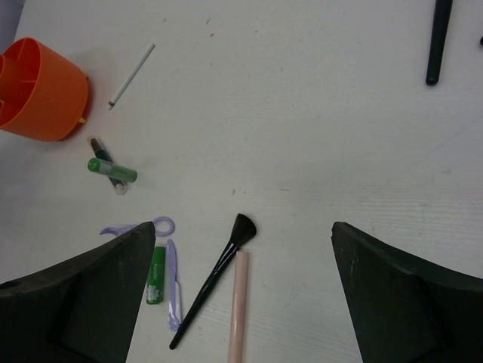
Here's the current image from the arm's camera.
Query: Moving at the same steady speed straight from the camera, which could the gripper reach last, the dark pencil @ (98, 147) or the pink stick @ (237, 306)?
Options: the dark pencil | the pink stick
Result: the dark pencil
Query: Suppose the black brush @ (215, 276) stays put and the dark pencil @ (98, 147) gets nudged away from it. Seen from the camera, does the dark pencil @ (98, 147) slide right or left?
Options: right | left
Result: left
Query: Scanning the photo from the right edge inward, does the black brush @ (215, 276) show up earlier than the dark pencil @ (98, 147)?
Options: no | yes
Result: yes
